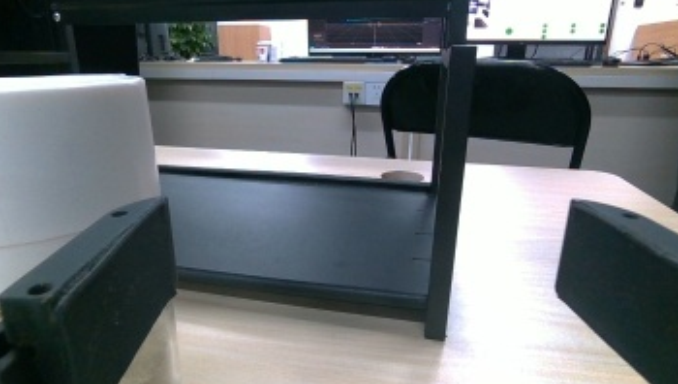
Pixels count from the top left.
Q: closer one? the spot at [409, 227] / the long counter at [305, 70]
A: the spot at [409, 227]
Q: What's the camera depth reading for the spot at [351, 72], in centimeters?
A: about 160.1 cm
Q: I want to know how far the spot at [589, 375] is from the camera. Use centimeters.
A: about 19.5 cm
